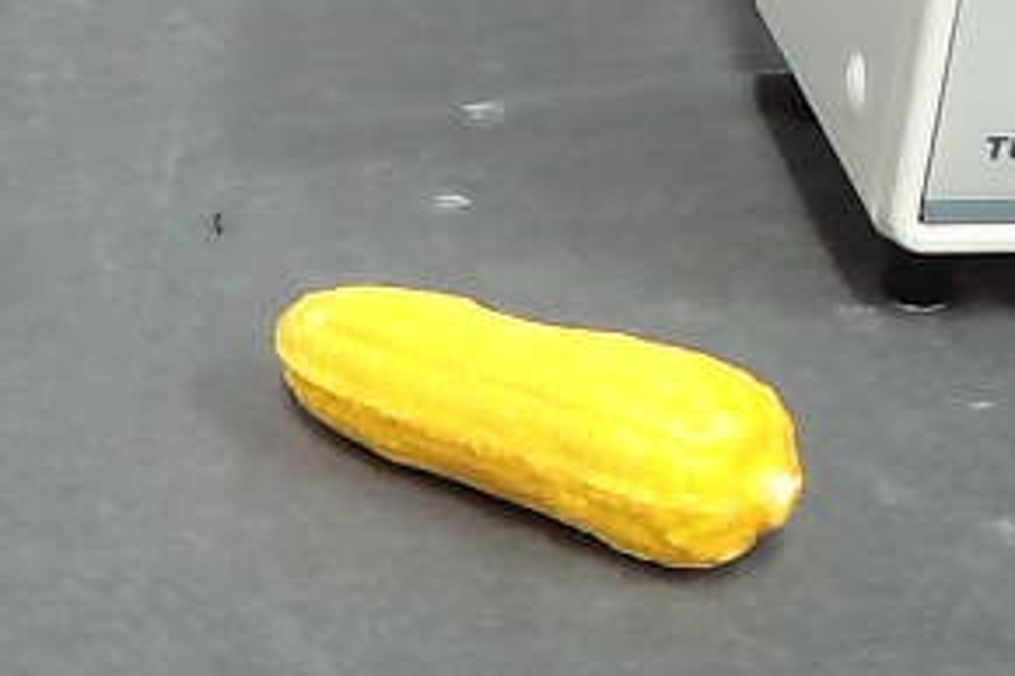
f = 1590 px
Edge to edge, the yellow vegetable spans 0.04 m.
